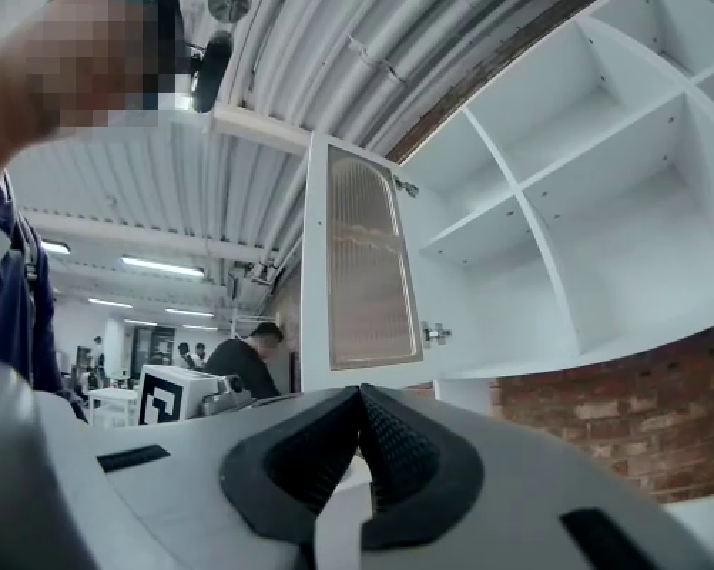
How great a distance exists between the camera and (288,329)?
2.572m

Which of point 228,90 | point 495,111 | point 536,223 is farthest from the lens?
point 228,90

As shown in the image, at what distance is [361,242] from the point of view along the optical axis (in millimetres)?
438

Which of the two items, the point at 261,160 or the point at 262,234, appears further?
the point at 262,234

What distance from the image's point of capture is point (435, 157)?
0.590m

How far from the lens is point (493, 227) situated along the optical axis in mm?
433

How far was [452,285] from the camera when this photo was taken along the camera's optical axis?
0.571 m

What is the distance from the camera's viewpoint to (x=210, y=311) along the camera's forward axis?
409.8cm

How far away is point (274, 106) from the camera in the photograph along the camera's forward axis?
1.165 meters

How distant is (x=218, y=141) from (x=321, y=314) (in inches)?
72.43

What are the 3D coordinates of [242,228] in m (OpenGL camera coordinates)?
(-1.416, 0.685, -2.443)

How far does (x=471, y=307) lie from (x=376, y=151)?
1135 millimetres

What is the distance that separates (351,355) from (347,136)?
1.231 m

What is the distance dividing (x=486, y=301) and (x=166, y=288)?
5209mm

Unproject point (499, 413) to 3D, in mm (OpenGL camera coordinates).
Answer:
(446, -415, -552)

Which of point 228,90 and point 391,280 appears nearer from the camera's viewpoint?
point 391,280

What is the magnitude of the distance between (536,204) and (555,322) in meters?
0.295

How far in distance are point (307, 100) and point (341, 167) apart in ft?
3.929

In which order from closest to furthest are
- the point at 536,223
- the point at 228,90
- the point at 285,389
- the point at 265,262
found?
the point at 536,223
the point at 228,90
the point at 285,389
the point at 265,262

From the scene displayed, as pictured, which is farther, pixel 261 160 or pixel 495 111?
pixel 261 160

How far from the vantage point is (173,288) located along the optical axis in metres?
3.619

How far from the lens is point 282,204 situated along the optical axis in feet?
5.271

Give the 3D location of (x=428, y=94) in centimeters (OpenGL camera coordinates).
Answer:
(38.0, 102.3, -88.4)
